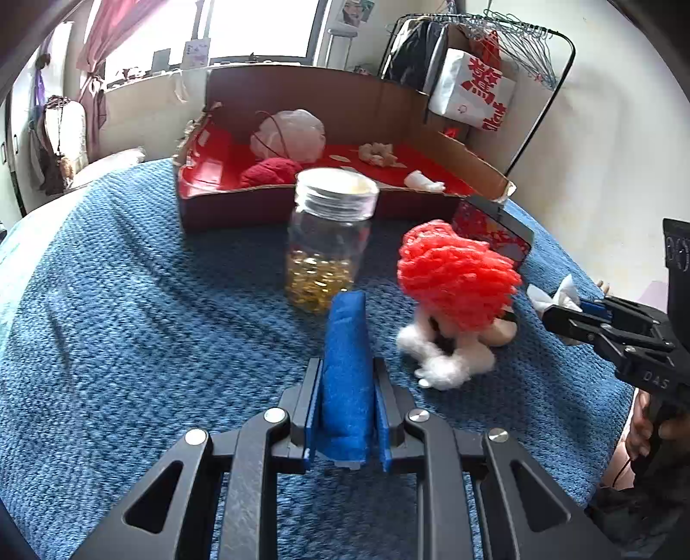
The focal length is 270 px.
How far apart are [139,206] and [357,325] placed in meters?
0.255

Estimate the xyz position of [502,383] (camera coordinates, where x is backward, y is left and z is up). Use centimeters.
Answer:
(-15.1, -10.7, -5.7)

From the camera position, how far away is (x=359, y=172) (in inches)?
13.01

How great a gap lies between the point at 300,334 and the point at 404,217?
0.166 metres

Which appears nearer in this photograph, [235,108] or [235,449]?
[235,449]

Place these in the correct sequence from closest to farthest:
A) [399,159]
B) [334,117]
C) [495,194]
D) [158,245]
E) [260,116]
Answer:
[158,245] < [495,194] < [260,116] < [334,117] < [399,159]

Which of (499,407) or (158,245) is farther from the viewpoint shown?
(158,245)

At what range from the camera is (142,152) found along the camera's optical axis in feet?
3.705

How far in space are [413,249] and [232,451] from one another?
0.138m

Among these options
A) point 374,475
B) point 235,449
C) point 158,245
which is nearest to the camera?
point 235,449

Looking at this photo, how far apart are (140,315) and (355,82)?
439 mm

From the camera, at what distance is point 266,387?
0.124 meters

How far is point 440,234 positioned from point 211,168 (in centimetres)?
23.6

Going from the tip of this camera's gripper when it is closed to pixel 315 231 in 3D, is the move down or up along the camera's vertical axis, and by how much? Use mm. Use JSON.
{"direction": "up", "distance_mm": 69}

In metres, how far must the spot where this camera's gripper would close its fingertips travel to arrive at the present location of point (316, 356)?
0.020

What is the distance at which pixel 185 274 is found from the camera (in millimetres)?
159

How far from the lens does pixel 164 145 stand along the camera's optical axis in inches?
49.20

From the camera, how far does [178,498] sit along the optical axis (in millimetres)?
40

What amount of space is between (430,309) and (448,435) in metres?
0.104

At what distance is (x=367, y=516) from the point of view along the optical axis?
0.089 m

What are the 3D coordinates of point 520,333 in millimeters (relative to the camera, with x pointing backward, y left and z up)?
(-188, -149, -29)

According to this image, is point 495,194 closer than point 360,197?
No

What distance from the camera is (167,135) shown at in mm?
1207

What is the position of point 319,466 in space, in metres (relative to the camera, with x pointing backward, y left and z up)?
(-0.103, 0.012, -0.076)

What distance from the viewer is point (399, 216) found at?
0.808 feet

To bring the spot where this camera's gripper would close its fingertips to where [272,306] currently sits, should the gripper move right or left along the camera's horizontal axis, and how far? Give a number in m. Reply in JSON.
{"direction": "left", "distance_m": 0.045}

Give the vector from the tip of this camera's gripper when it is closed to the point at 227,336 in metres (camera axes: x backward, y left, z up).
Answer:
(-0.007, 0.066, 0.014)
